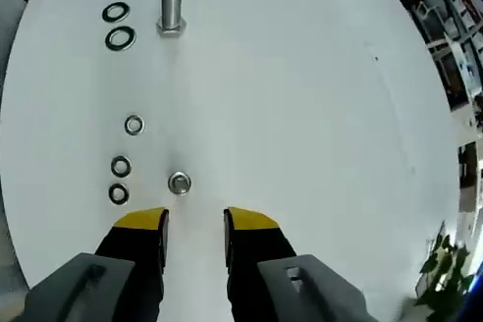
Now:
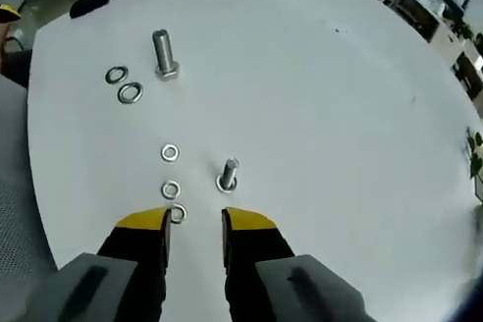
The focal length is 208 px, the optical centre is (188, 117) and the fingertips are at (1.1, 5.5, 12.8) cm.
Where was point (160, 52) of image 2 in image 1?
[166, 4]
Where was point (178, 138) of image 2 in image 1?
[152, 111]
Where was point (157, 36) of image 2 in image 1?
out of view
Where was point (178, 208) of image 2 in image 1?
[122, 188]
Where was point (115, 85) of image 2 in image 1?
[109, 25]
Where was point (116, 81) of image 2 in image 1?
[112, 20]
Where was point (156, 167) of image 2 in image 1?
[115, 135]
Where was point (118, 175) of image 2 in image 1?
[77, 130]
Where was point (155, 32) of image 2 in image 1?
out of view
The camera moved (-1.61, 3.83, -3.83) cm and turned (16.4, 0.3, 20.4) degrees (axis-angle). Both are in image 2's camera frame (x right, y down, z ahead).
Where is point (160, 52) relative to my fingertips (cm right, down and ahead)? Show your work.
Same point in image 1: (166, 4)
Lens distortion: too large to triangulate
Depth ≈ 24.2 cm
Right of the camera ≈ -3.4 cm
Down from the camera ≈ -7.9 cm
Offset = (right, down, depth) - fingertips = (-3.4, -7.9, 24.2) - (1.1, 5.5, 12.8) = (-4.5, -13.4, 11.4) cm
Is that point where the fingertips would close? no
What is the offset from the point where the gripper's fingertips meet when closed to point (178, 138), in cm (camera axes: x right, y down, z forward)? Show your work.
Same point in image 1: (152, 111)
Lens distortion: small
Corrected for the turn = (152, 111) rotated by (-16.4, -0.3, -20.4) degrees = (160, 184)
Shift in y = 184 - 138 = 46 px
Pixels from centre = 184 - 117 = 67 px
Depth = (focal length * move down - pixels from centre * move ahead) / shift = (208 * 3.83 - 67 * (-3.83)) / 46 = (796.64 - (-256.61)) / 46 = 1053.25 / 46 = 22.9 cm
Right of the camera = (x - centre x) * depth / focal length = (178 - 188) * 22.9 / 208 = -1.1 cm
Down from the camera = (y - centre y) * depth / focal length = (138 - 117) * 22.9 / 208 = 2.3 cm
Offset = (right, down, depth) - fingertips = (-1.1, 2.3, 22.9) - (1.1, 5.5, 12.8) = (-2.2, -3.2, 10.1) cm
Is that point where the fingertips would close? no
